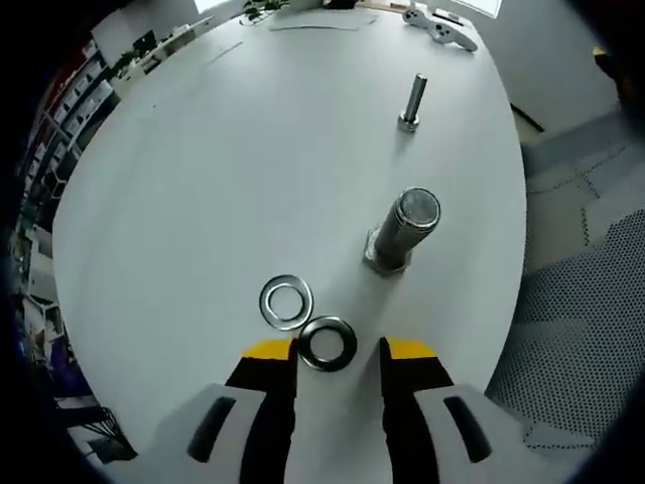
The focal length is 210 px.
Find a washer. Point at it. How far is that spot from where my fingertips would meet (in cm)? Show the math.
Where the fingertips would meet: pixel (330, 326), depth ≈ 12.4 cm
Washer: pixel (289, 281), depth ≈ 13.7 cm
Ahead = object depth − fingertip depth = 13.7 − 12.4 = 1.3 cm
Right of the fingertips ≈ -2.7 cm
Down from the fingertips ≈ -2.6 cm
Total distance = √(ahead² + right² + down²) = √(1.3² + (-2.7)² + (-2.6)²) = 4.0 cm
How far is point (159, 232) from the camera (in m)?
0.152
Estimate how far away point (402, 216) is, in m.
0.076
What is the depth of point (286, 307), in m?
0.133
